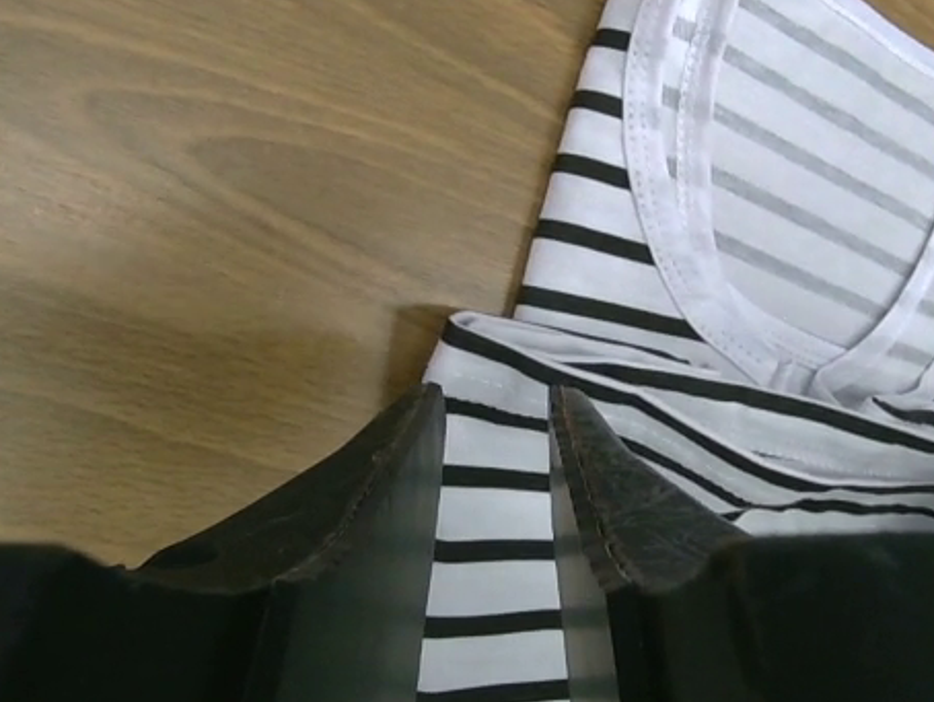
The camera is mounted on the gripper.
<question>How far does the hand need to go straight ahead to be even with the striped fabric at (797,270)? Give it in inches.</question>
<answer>3.7 in.</answer>
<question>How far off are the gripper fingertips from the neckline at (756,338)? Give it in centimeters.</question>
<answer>12.3 cm.</answer>
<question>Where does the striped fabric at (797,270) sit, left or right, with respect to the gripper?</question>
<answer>Right.</answer>
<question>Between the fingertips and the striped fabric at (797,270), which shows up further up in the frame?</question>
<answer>The striped fabric at (797,270).</answer>
